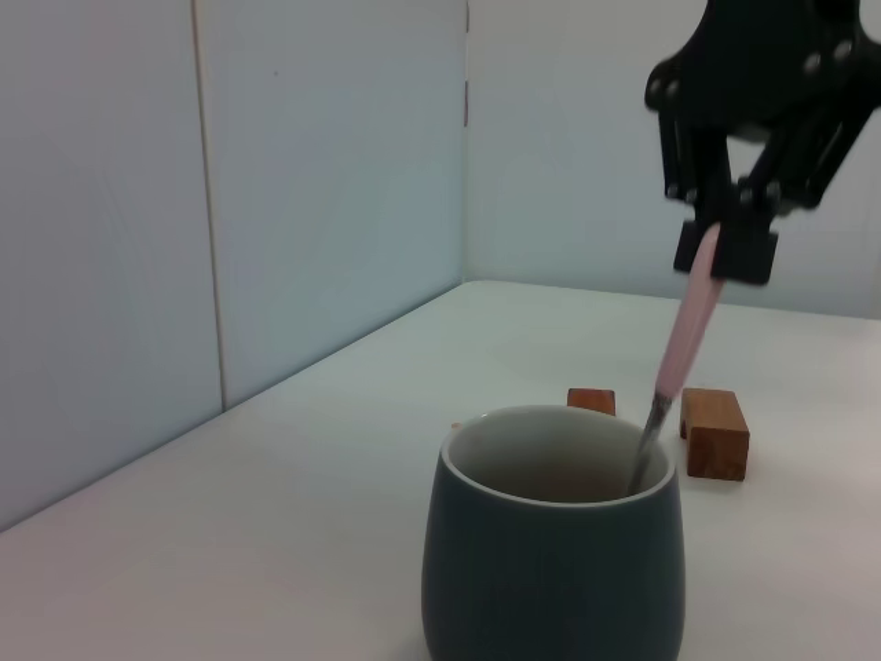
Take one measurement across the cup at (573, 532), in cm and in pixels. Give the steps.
Physical size ≈ 8.1 cm
Edge pixels: (426, 532), (682, 532)
Apparent size = 682 - 426 = 256 px
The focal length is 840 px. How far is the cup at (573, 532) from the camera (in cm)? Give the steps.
Distance from the camera = focal length × physical size / apparent size = 840 × 8.1 / 256 = 26.6 cm
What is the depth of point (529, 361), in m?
0.637
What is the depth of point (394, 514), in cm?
42.0
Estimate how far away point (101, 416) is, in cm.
45.1
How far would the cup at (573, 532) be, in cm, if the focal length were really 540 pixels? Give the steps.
Distance from the camera = focal length × physical size / apparent size = 540 × 8.1 / 256 = 17.1 cm
